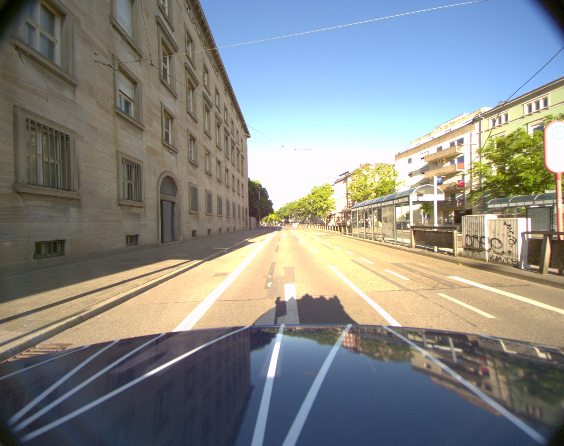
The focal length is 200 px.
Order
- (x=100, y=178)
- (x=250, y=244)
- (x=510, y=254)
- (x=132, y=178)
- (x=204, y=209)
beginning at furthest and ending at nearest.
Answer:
(x=204, y=209), (x=250, y=244), (x=132, y=178), (x=100, y=178), (x=510, y=254)

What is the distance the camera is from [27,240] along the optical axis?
5.76 metres

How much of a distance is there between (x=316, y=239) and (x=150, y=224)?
12.4 meters

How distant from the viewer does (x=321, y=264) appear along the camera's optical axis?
7.67 metres

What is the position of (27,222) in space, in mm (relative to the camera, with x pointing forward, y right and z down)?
(5750, -7431, -89)

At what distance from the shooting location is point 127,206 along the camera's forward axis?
30.7ft

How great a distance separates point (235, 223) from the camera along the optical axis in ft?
98.7

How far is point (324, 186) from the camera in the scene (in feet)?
223

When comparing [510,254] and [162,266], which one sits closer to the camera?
[510,254]

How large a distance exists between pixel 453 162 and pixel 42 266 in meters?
46.0

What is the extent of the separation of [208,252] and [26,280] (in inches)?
248

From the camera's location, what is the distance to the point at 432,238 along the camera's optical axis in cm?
815

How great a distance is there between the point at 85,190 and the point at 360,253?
11771 millimetres

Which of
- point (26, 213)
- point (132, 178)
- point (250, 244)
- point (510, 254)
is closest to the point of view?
point (510, 254)

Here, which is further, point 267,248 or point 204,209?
point 204,209

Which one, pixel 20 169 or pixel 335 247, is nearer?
pixel 20 169

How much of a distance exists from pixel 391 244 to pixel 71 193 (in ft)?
47.6

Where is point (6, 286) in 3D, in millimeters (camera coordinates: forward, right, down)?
(4990, -6965, 1534)

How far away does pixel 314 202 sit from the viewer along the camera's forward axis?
6547cm

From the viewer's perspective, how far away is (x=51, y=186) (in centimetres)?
667

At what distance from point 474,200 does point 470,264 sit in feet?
81.0

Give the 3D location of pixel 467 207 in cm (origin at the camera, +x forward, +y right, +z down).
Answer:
(2979, 2779, -265)

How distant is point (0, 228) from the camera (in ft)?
17.1
